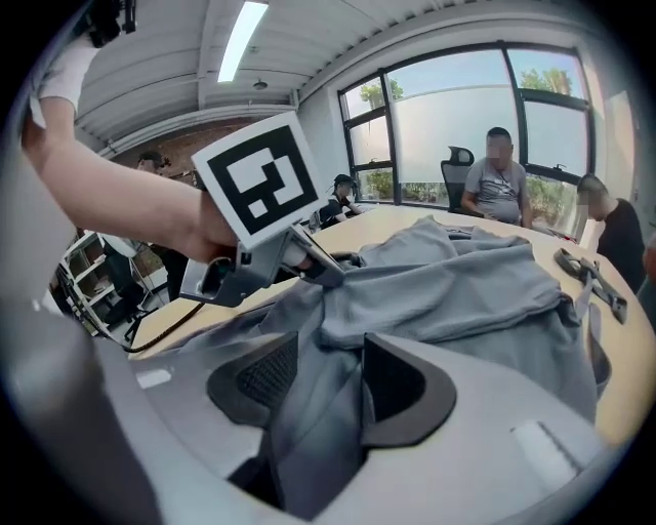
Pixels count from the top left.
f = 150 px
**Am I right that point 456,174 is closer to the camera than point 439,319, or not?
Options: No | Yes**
No

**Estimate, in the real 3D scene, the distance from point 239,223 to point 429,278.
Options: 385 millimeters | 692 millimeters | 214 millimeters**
214 millimeters

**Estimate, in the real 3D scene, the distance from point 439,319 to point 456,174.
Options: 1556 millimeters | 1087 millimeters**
1556 millimeters

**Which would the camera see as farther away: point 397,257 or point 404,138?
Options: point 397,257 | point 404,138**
point 404,138

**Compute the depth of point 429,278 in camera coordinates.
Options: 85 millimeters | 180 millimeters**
180 millimeters

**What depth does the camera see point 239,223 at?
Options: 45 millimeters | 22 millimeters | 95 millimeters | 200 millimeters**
95 millimeters

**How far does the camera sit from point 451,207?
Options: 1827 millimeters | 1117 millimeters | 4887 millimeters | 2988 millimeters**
1117 millimeters

